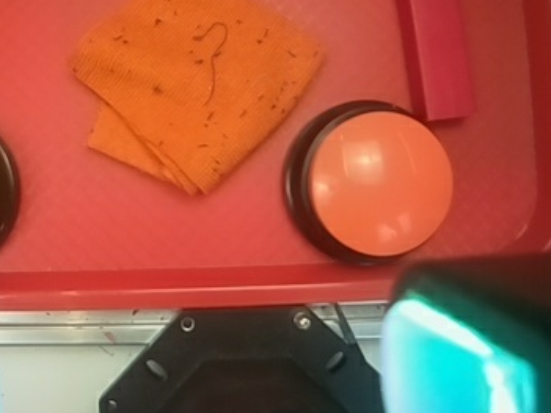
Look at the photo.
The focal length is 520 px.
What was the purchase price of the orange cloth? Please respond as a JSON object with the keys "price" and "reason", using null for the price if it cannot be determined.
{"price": null, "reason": "The price of the cloth cannot be determined from the photo."}
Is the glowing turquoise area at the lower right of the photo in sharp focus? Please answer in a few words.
No, it is blurred.
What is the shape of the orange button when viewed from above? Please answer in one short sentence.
The orange button is round.
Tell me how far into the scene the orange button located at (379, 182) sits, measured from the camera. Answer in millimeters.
271
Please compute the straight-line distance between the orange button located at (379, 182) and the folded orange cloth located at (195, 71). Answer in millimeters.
115
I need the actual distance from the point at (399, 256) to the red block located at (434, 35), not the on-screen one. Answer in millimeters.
124
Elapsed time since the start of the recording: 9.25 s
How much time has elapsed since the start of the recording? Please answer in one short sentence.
The elapsed time is 9.25 s.
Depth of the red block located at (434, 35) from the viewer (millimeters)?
293
